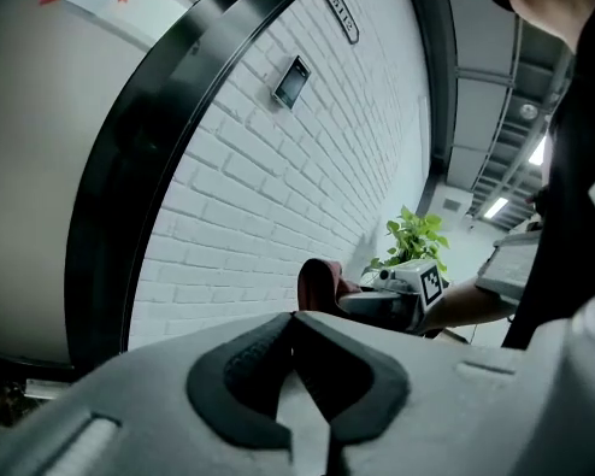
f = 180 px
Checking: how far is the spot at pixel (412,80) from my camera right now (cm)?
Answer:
About 116.2 centimetres.
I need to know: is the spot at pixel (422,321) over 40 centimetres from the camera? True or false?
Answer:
False.
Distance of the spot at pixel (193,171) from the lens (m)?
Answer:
About 0.359 metres.
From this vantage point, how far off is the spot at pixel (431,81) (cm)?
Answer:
About 173.8 centimetres.
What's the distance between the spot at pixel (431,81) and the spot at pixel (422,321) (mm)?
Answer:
About 3308 millimetres.
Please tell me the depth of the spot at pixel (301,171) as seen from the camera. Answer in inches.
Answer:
About 24.0 inches.
